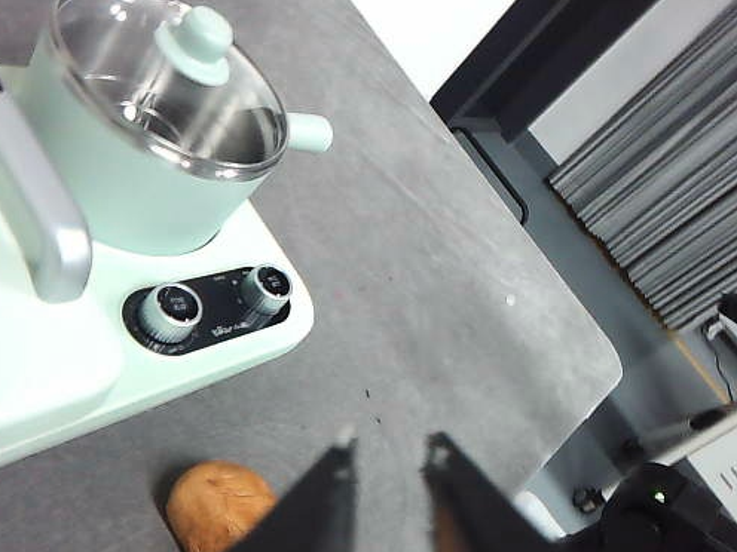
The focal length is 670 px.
### Left of the end effector or right of it, where's the lid at (155, 63)? Answer in a sentence.
The lid at (155, 63) lies to the gripper's left.

### How far does the TCP still need to travel forward to reach the level of the lid at (155, 63)? Answer in a sentence.
Counting only the direction the gripper points, the lid at (155, 63) is ahead of the jaw tips by 32.6 centimetres.

### How big a vertical shift, in the gripper's frame, aims the gripper at the lid at (155, 63)? Answer in a sentence.
The up/down move of the end effector in its own frame that lines it up with the lid at (155, 63) is 5.9 centimetres up.

